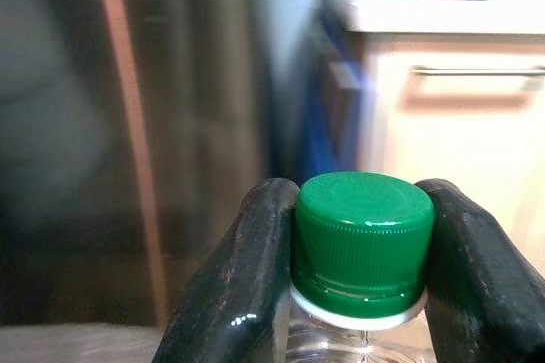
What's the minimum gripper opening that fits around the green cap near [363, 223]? Roughly 26 mm
